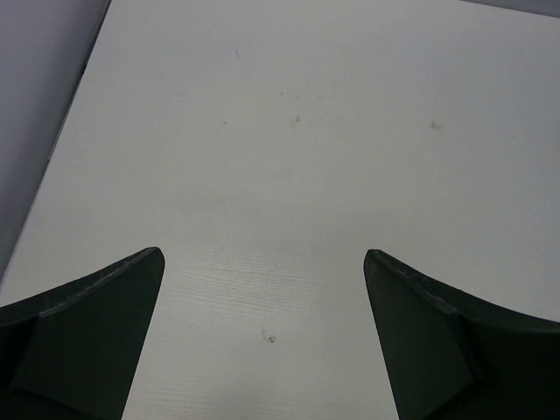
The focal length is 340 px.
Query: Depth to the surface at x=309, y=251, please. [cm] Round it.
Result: That's 39 cm.
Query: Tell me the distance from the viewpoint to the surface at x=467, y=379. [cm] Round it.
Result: It's 7 cm away.
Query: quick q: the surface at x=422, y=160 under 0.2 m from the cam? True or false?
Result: false
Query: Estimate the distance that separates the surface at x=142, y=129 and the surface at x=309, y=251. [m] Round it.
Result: Roughly 0.25 m in a straight line.
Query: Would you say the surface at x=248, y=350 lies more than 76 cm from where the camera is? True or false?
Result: false
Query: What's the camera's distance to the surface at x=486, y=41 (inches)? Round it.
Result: Around 21 in.
